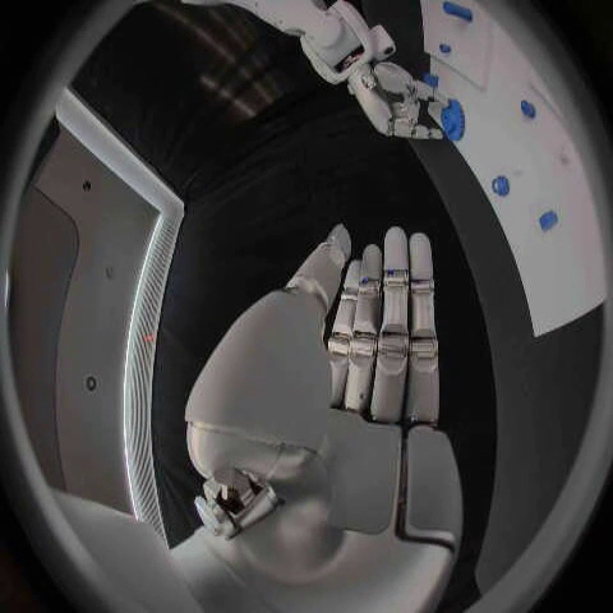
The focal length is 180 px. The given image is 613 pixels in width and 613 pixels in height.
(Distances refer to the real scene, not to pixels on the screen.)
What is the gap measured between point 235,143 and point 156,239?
937 mm

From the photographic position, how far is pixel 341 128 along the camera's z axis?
3.028ft

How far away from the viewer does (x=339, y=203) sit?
0.748 metres

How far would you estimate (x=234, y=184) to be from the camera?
1.143 m

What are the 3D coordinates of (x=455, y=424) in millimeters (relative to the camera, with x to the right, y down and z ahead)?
(416, 268, 353)

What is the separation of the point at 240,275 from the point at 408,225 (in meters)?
0.778

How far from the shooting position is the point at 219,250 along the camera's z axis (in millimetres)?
954

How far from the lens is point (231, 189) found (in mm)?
1131

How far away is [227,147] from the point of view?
1185 millimetres

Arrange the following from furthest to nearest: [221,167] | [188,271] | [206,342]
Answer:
1. [221,167]
2. [188,271]
3. [206,342]

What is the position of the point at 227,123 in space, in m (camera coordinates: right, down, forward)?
(-0.662, -1.194, 1.014)

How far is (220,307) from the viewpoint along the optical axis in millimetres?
819

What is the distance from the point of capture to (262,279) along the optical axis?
2.542ft

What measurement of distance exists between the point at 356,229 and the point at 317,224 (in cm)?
18.4

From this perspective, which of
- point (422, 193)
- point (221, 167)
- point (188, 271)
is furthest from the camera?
point (221, 167)

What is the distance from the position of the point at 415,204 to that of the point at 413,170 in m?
0.200

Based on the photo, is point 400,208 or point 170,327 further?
point 170,327

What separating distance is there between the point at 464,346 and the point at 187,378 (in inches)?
47.13

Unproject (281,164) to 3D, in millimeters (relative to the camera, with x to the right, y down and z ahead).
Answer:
(-187, -761, 1000)

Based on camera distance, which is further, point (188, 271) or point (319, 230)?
point (188, 271)

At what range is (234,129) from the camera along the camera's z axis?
108.3cm

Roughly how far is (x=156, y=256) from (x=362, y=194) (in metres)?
1.503

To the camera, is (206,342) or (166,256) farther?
(166,256)
